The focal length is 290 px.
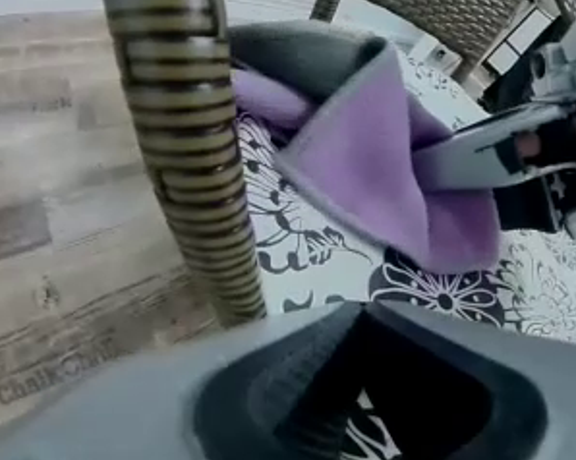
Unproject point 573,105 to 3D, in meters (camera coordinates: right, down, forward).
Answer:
(0.133, -0.054, 0.087)

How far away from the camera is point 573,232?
12.5cm

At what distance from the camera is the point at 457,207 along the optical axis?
0.156 m

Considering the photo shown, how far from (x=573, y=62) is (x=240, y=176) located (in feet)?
0.577

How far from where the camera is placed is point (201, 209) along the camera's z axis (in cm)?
5.8

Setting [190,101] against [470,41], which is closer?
[190,101]

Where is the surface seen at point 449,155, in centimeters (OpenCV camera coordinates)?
(8.8, -3.9, 13.9)

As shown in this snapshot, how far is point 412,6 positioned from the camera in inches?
9.29

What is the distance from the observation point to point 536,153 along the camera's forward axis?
0.371 feet

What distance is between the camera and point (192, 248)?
0.066 meters

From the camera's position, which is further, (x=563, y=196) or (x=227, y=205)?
(x=563, y=196)

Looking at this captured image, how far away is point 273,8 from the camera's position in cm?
94.0

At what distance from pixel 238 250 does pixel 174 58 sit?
42 mm

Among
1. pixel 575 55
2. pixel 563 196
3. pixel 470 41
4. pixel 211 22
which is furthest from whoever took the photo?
pixel 470 41

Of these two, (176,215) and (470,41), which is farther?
(470,41)

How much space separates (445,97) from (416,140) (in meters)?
0.181

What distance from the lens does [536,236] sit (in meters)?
0.197

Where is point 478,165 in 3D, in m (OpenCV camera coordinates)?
(0.100, -0.031, 0.130)

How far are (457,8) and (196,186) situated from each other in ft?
1.212

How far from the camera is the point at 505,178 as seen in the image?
123mm

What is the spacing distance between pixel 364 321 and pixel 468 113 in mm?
302

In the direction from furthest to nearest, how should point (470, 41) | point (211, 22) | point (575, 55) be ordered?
point (470, 41) > point (575, 55) > point (211, 22)

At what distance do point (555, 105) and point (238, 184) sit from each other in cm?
15.0
